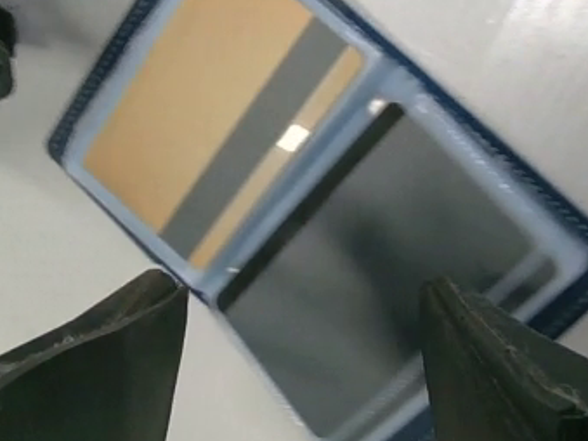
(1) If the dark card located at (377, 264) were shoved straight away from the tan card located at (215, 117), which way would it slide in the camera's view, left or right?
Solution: right
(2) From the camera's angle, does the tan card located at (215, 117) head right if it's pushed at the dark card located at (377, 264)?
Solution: yes
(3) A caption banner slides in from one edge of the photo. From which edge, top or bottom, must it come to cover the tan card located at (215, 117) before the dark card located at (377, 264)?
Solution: top
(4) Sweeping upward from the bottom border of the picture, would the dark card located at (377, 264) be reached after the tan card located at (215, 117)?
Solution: no
